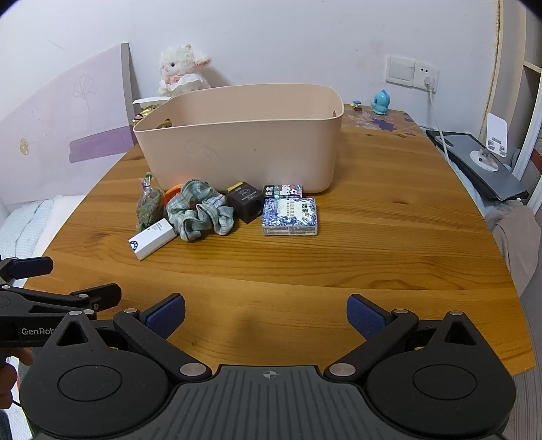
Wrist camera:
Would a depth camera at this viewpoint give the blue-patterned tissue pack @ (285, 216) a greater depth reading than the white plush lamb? no
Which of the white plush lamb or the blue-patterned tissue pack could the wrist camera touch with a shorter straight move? the blue-patterned tissue pack
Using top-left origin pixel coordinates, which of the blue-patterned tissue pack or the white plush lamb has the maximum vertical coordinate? the blue-patterned tissue pack
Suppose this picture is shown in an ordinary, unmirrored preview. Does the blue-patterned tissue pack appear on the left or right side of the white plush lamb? right
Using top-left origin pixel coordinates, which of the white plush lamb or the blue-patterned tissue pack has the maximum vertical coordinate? the blue-patterned tissue pack
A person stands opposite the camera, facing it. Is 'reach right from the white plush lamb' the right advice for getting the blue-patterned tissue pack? no
